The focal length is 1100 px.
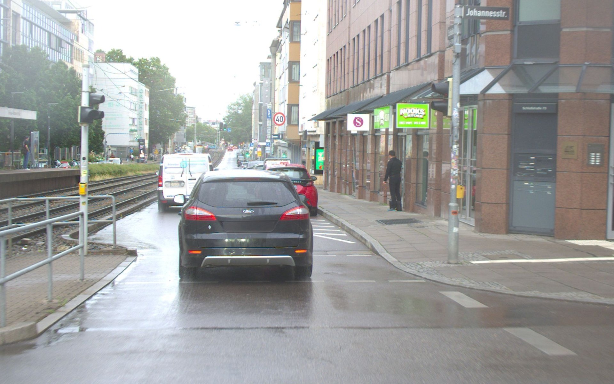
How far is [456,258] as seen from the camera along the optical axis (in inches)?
676

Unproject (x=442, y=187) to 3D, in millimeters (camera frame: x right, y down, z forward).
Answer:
(3326, -12, 26429)

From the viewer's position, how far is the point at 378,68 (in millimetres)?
40629

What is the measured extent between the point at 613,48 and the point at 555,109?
59.7 inches

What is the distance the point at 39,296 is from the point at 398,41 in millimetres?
23923

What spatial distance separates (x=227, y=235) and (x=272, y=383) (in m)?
5.90

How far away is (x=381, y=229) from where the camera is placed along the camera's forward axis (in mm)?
22686

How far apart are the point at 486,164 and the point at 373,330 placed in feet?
39.2

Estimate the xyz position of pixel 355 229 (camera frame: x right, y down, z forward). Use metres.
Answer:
(1.13, 0.92, 24.68)

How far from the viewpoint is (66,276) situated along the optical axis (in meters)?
14.9

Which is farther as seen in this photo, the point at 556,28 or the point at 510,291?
the point at 556,28

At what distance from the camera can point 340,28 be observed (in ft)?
186

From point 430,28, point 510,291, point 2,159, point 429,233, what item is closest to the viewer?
point 510,291

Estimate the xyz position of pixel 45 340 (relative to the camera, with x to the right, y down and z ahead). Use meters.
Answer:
(-2.31, 1.34, 9.76)

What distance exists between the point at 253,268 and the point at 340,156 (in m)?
40.5

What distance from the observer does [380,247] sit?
20.1 m

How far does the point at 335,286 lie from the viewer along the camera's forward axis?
1384 centimetres

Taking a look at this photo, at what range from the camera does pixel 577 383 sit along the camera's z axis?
7841mm

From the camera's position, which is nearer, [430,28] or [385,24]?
[430,28]

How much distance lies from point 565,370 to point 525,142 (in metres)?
12.9

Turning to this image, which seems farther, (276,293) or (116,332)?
(276,293)

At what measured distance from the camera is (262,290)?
44.7 ft

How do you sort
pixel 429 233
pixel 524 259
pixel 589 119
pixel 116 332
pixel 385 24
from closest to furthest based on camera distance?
1. pixel 116 332
2. pixel 524 259
3. pixel 589 119
4. pixel 429 233
5. pixel 385 24
